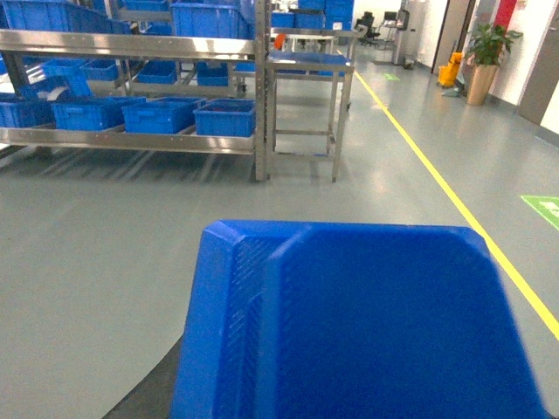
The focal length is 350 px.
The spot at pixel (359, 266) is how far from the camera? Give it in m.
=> 0.06 m or so.
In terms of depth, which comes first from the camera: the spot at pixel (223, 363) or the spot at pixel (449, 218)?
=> The spot at pixel (223, 363) is nearer the lens.
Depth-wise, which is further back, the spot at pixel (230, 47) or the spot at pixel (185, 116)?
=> Looks like the spot at pixel (185, 116).
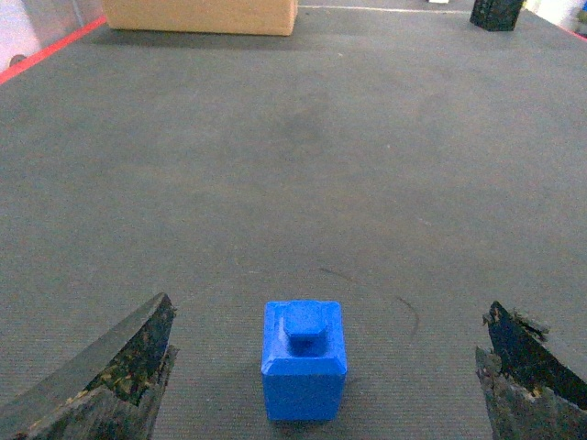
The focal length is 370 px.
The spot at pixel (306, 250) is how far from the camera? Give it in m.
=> 0.36 m or so.
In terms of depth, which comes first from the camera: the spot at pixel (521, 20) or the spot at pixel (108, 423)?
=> The spot at pixel (108, 423) is nearer the lens.
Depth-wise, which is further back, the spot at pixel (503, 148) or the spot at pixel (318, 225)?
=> Looks like the spot at pixel (503, 148).
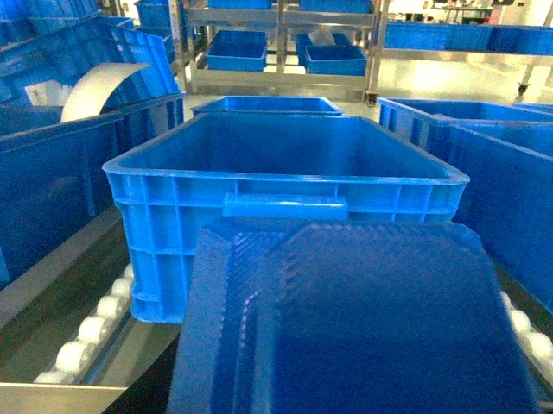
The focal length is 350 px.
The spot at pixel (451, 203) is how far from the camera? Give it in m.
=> 0.30 m or so.
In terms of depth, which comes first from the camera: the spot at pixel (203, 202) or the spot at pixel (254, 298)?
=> The spot at pixel (254, 298) is nearer the lens.
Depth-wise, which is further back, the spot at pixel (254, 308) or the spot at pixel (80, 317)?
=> Looks like the spot at pixel (80, 317).
